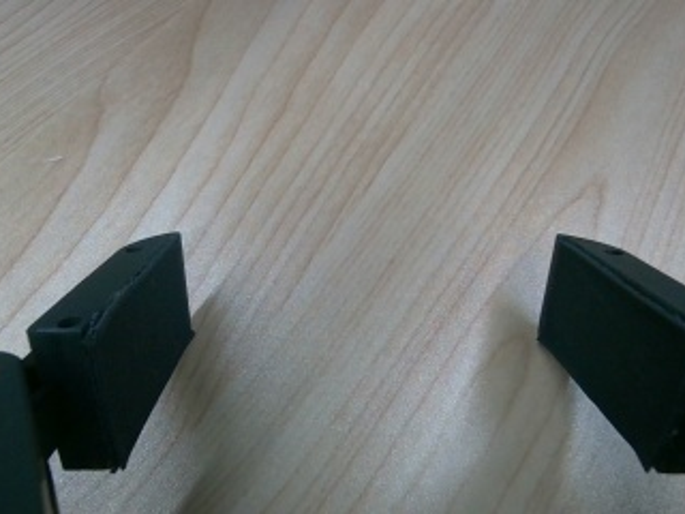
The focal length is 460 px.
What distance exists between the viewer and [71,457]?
6.5 centimetres

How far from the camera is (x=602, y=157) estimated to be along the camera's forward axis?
0.411 ft

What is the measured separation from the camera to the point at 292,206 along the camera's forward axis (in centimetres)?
11.5

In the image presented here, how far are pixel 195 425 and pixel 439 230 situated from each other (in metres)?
0.07

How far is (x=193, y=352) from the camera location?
0.323 feet

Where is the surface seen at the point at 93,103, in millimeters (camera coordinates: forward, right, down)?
(128, -71, -44)

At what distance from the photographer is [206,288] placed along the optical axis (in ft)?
0.34

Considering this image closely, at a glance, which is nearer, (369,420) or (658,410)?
(658,410)

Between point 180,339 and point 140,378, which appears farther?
point 180,339

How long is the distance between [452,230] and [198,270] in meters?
0.06

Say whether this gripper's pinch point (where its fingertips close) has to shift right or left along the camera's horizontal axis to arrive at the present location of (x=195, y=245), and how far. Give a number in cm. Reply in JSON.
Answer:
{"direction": "left", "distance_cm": 4.2}

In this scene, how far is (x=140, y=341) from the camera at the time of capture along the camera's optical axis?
0.235 feet

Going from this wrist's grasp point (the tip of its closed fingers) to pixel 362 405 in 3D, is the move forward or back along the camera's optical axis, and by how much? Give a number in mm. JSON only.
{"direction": "back", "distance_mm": 18}

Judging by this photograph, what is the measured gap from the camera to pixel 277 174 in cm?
11.9

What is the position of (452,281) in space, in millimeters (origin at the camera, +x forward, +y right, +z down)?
(108, 25, 6)

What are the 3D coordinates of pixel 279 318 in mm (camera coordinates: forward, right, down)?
(103, -14, 13)

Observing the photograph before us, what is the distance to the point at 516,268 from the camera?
0.11m

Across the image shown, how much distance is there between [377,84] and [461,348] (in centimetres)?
7.9

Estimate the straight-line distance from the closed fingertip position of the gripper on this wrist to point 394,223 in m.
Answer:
0.02

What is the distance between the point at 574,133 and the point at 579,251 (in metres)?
0.06

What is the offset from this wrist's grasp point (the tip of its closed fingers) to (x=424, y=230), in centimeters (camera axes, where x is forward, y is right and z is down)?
(0.1, 1.3, -1.3)

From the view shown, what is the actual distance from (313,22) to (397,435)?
123mm

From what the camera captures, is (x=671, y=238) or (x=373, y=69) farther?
(x=373, y=69)

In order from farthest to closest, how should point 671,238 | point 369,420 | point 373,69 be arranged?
point 373,69 > point 671,238 > point 369,420

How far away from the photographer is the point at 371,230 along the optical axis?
0.11m

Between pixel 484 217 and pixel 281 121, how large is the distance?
6.0 centimetres

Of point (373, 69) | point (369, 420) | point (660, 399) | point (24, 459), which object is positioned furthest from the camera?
point (373, 69)
